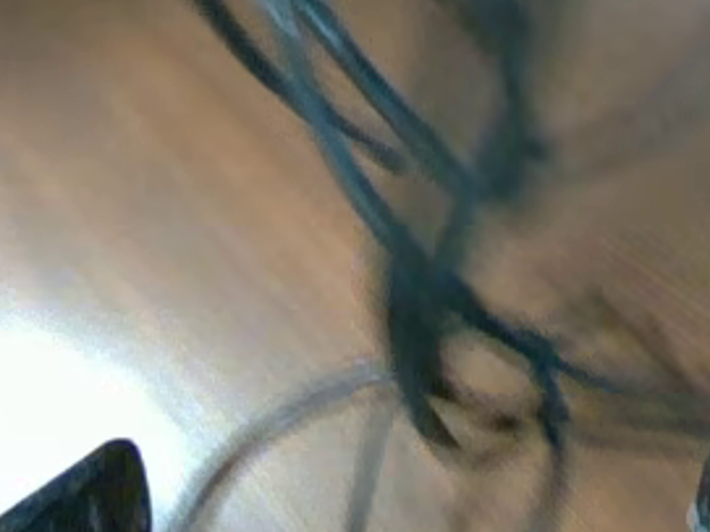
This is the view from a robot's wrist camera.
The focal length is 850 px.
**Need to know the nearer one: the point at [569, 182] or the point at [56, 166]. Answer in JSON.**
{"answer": "point at [569, 182]"}

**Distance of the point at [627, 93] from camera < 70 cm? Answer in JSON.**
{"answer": true}

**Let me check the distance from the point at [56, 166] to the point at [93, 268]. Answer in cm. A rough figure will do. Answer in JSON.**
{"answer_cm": 12}

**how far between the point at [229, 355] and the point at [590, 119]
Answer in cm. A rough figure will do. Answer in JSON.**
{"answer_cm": 24}

